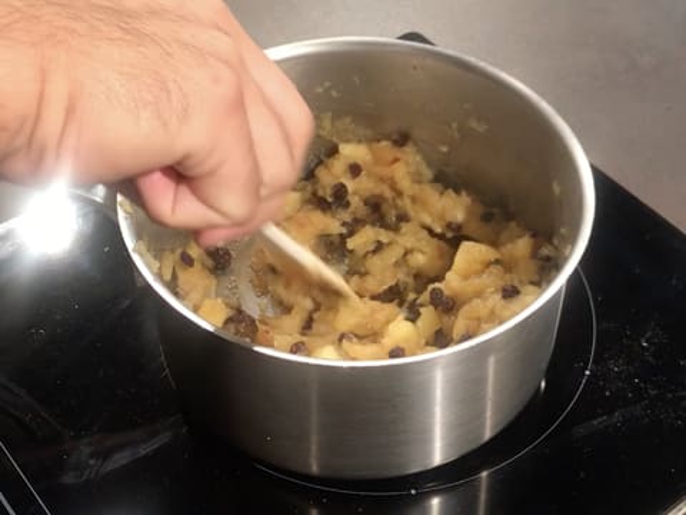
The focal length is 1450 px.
The estimated width of the stainless steel saucepan at (423, 385) is 18.0 centimeters.
